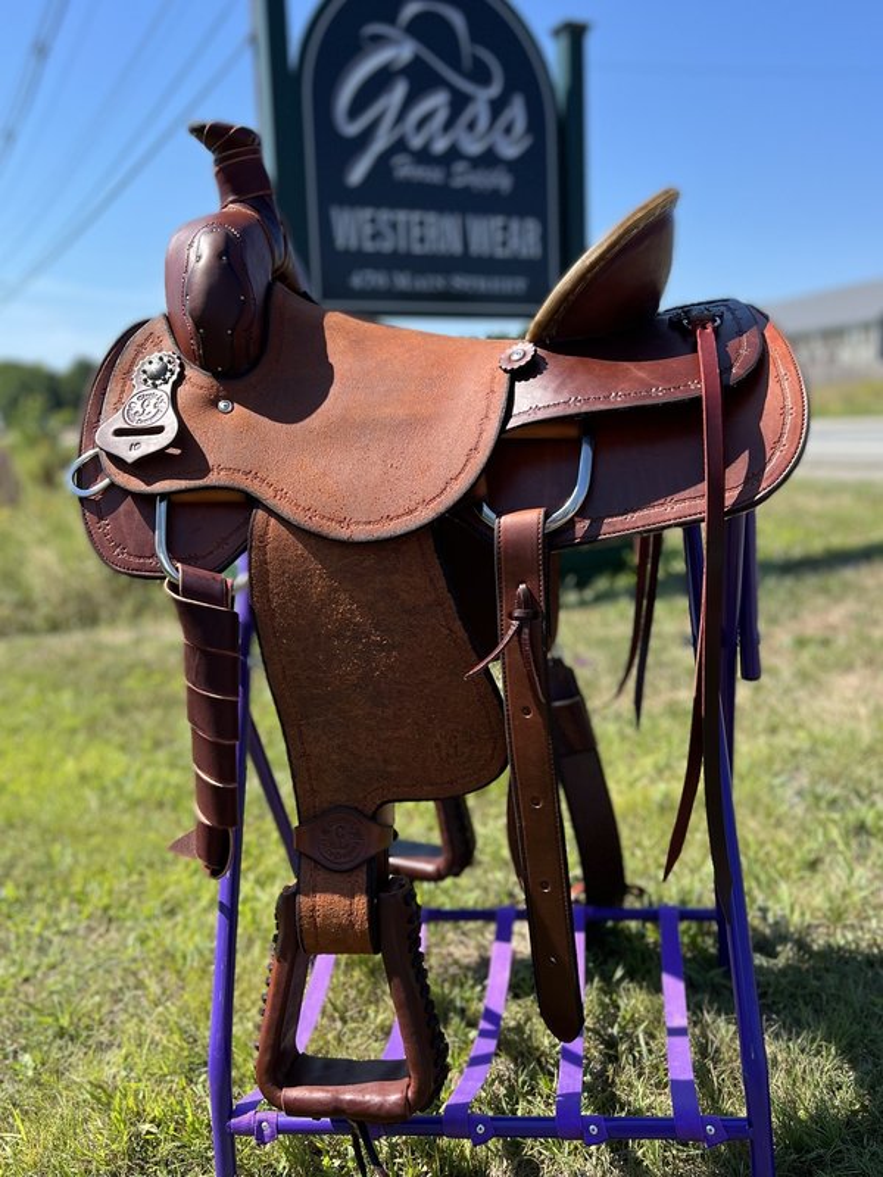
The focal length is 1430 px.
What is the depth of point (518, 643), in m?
1.308
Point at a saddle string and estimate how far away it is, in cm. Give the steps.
Position in the image: (708, 626)
Edges: (713, 317), (721, 899)
Apparent size = √((721 − 713)² + (899 − 317)²) = 582 px
True size ≈ 52.5 cm
Distance = focal length × true size / apparent size = 1430 × 52.5 / 582 = 129.0 cm
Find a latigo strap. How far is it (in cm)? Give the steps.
Position in the image: (536, 765)
Edges: (514, 514), (562, 1039)
Apparent size = √((562 − 514)² + (1039 − 514)²) = 527 px
True size ≈ 48.4 cm
Distance = focal length × true size / apparent size = 1430 × 48.4 / 527 = 131.3 cm
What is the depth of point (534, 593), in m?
1.302
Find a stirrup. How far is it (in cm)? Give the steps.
Position in the image: (353, 1076)
Edges: (339, 1117), (395, 876)
Apparent size = √((395 − 339)² + (1117 − 876)²) = 247 px
True size ≈ 23.1 cm
Distance = focal length × true size / apparent size = 1430 × 23.1 / 247 = 133.7 cm
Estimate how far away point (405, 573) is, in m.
1.319
